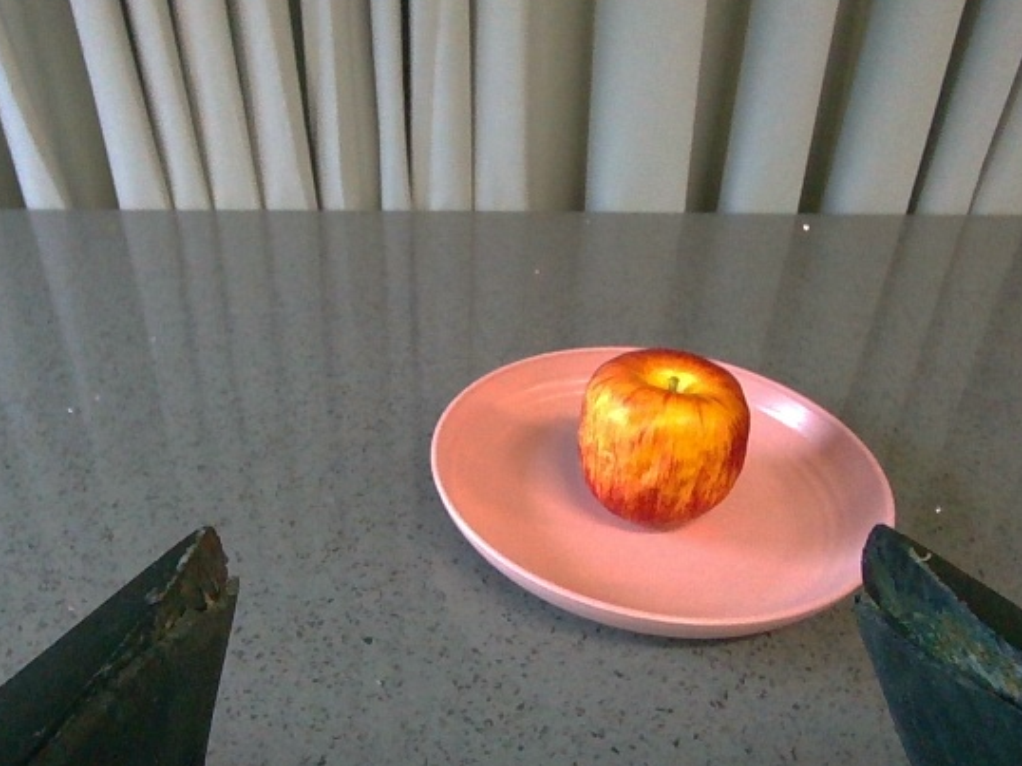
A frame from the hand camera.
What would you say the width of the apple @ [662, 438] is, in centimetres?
Something like 6.6 cm.
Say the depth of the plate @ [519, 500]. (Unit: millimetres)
It's 340 mm away.
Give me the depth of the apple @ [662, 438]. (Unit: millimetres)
Its depth is about 289 mm.
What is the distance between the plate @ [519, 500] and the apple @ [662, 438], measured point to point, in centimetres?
Roughly 7.9 cm in a straight line.
